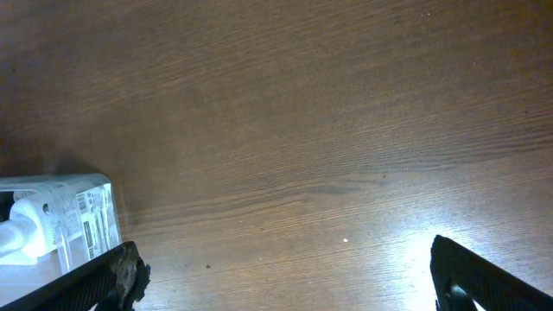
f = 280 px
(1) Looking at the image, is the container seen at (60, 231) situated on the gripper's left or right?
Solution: left
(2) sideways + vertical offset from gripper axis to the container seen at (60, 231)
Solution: left 8.6 inches, down 4.7 inches
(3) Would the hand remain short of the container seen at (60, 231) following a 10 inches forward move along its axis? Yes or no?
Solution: no
